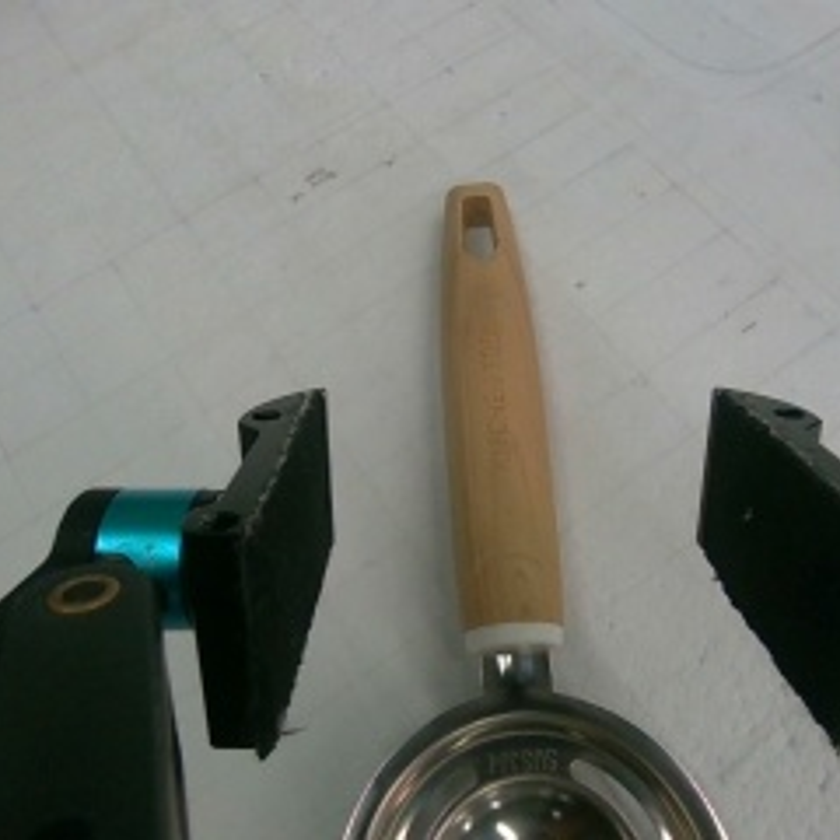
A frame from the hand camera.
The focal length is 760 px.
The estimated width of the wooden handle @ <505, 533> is 2.1 cm.
